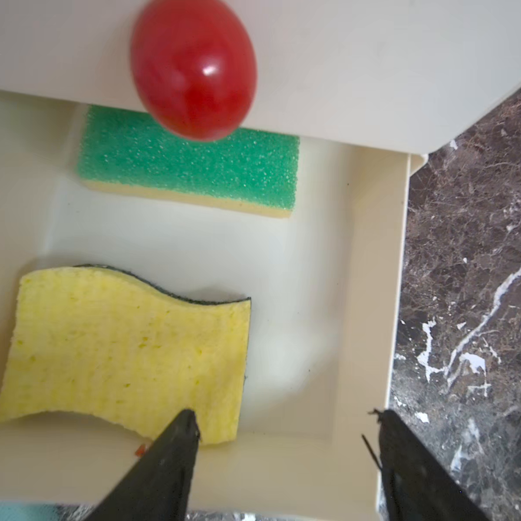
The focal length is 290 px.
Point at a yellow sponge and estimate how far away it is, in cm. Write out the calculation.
Pixel: (124, 353)
Opposite edges: (11, 340), (244, 365)
Span in the image = √((244 − 11)² + (365 − 340)²) = 234 px
Real span ≈ 10.9 cm
Depth = focal length × real span ÷ span in the image = 290 × 10.9 ÷ 234 = 13.5 cm
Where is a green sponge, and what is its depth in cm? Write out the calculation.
Pixel: (237, 172)
Opposite edges: (80, 145), (296, 178)
Span in the image = √((296 − 80)² + (178 − 145)²) = 219 px
Real span ≈ 11.5 cm
Depth = focal length × real span ÷ span in the image = 290 × 11.5 ÷ 219 = 15.2 cm
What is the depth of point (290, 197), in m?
0.17
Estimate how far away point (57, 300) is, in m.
0.14
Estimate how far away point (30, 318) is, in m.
0.14
